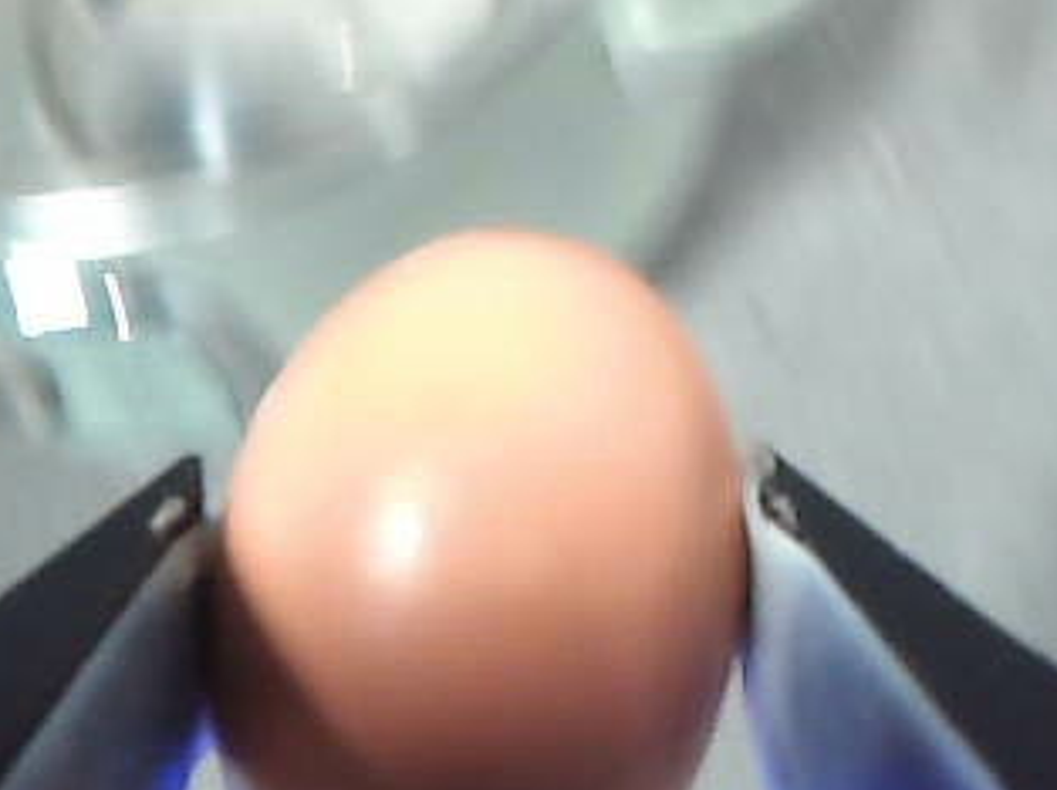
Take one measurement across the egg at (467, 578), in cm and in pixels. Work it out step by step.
True size ≈ 4.0 cm
Edge pixels: (214, 578), (744, 578)
Size in pixels = 744 − 214 = 530 px
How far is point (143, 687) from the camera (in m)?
0.104
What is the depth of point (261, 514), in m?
0.112
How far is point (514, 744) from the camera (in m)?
0.101
